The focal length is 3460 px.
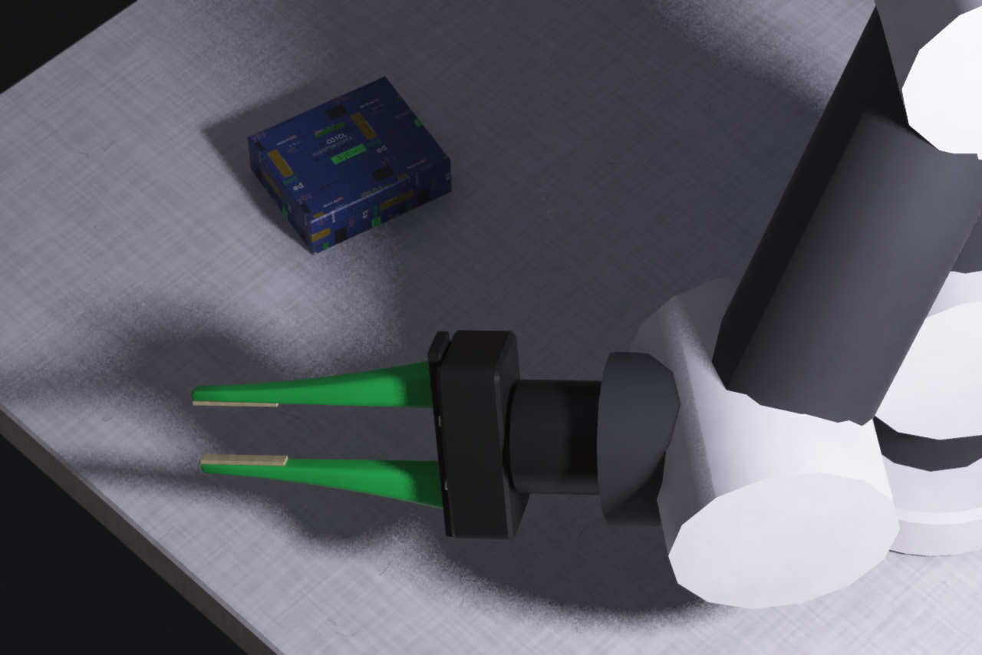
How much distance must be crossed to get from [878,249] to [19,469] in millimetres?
1279

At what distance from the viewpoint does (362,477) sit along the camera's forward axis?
1642 millimetres

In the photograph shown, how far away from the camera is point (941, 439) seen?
5.505 feet

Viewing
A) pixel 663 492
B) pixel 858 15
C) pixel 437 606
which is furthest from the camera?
pixel 858 15

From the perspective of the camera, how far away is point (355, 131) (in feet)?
6.068

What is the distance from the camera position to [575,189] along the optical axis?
1859 millimetres

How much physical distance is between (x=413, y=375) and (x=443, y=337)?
22mm

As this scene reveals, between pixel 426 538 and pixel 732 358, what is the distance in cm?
23.4

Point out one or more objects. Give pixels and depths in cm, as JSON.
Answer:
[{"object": "box", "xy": [350, 165], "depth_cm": 183.5}]

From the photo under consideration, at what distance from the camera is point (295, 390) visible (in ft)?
5.346

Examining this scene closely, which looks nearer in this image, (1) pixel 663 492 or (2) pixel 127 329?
(1) pixel 663 492

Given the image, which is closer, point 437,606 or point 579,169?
point 437,606

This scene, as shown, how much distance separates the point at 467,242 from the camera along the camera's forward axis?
183.7 centimetres

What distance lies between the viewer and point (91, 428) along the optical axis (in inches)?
69.48

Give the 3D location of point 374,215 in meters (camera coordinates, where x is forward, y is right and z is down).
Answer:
(1.836, -0.062, -0.059)

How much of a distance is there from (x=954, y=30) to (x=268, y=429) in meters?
0.491

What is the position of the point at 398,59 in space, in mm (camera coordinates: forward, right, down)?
(1919, -51, -149)

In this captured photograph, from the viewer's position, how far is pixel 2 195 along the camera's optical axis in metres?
1.862
